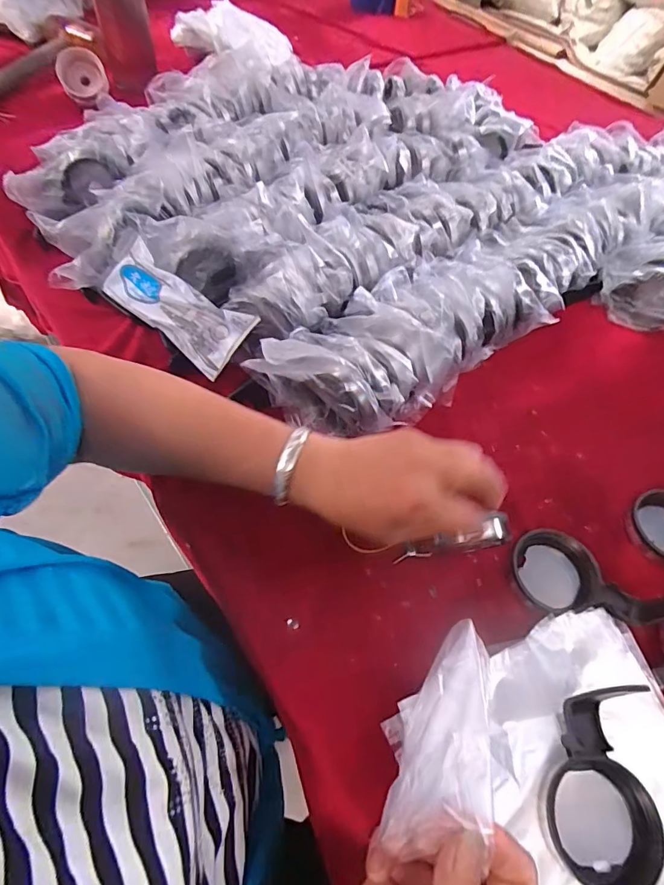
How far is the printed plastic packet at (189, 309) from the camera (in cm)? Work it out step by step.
Endpoints: (117, 263), (236, 351)
True size ≈ 15.4 cm
Size in pixels = √((236 - 117)² + (351 - 263)²) = 148 px
Focal length ≈ 470 px
Depth = focal length · true size / size in pixels = 470 · 15.4 / 148 = 48.9 cm
